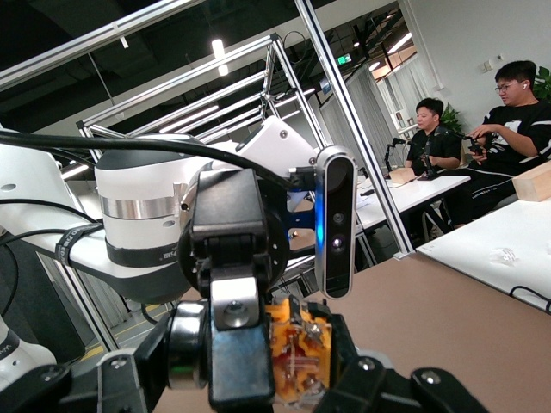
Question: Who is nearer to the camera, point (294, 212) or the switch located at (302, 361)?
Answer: The switch located at (302, 361).

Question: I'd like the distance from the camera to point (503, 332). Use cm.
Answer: ~69.5 cm.

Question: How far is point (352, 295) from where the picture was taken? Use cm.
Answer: ~115.6 cm.

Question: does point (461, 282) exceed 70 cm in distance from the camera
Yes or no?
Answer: Yes.

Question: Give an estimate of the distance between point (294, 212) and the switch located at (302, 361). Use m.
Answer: ~0.129 m.

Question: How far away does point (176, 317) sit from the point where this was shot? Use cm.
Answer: ~13.6 cm.

